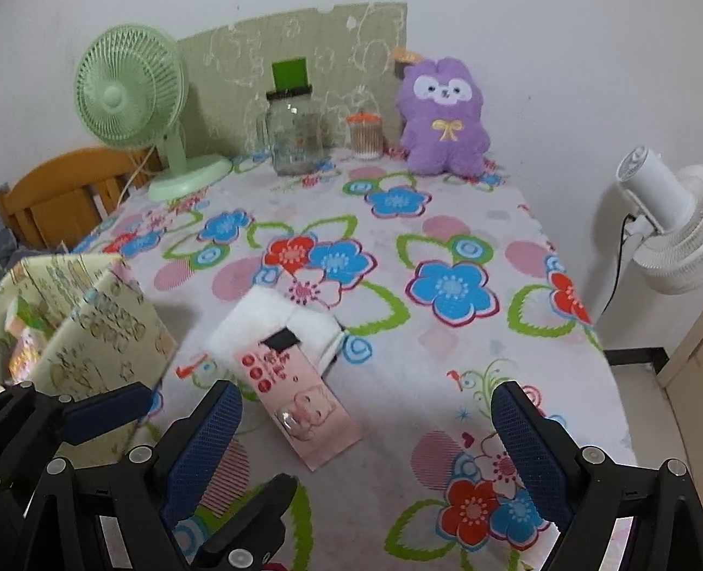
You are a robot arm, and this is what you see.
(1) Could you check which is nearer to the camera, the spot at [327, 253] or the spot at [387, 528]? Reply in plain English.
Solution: When the spot at [327, 253] and the spot at [387, 528] are compared by distance to the camera, the closer is the spot at [387, 528].
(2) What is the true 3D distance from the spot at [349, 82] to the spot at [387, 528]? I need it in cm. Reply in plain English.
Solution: distance from the spot at [349, 82] to the spot at [387, 528] is roughly 62.0 cm
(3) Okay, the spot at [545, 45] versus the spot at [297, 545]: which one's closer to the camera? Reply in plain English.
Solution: In the depth comparison of the spot at [545, 45] and the spot at [297, 545], the closer one is the spot at [297, 545].
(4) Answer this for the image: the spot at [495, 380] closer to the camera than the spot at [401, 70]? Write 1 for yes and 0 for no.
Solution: 1
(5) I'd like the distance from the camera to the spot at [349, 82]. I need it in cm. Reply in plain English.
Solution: The range from the camera to the spot at [349, 82] is 52.1 cm.
